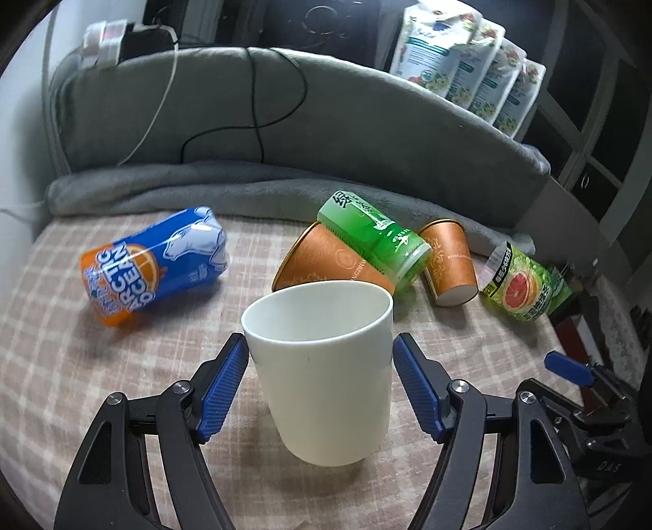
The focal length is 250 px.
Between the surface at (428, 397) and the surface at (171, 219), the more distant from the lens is the surface at (171, 219).
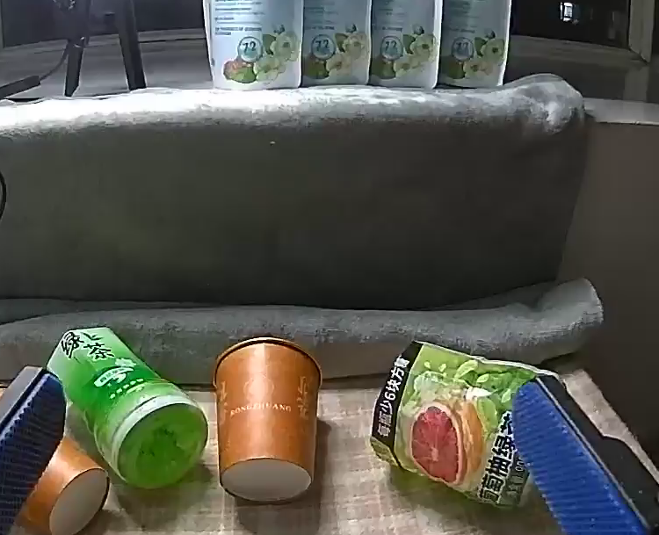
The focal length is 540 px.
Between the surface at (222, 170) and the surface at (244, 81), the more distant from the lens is the surface at (244, 81).
